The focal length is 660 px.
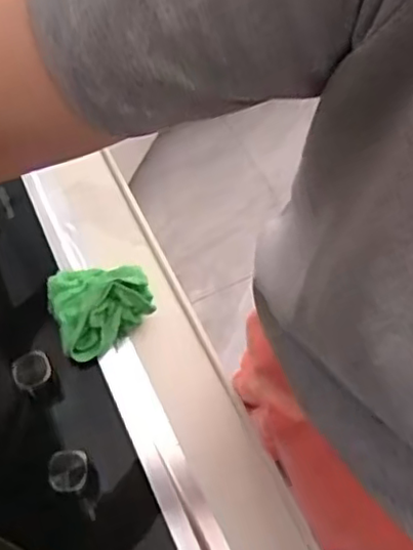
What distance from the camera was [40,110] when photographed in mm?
292

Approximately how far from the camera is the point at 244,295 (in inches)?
60.78

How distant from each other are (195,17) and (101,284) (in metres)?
0.494

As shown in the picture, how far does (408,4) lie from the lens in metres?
0.211

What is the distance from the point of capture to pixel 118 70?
25.9 cm

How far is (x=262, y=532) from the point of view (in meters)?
1.135

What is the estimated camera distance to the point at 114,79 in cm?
26.2

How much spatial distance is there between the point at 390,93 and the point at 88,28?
0.119 meters

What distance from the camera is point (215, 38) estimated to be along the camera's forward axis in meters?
0.246

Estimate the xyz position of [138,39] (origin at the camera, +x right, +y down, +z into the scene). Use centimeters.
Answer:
(-2.6, -9.2, 25.1)

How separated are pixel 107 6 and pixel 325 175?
0.129 m

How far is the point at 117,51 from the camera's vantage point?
255 millimetres

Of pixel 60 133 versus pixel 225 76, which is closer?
pixel 225 76

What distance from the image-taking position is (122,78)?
0.261 meters

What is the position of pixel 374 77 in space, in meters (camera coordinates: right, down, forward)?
(0.061, -0.072, 0.237)

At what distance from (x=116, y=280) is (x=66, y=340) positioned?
8.2 centimetres

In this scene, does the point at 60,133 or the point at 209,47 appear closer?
the point at 209,47

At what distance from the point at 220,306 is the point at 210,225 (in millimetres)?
228

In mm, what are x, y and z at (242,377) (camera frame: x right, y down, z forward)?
(33, 96, 628)
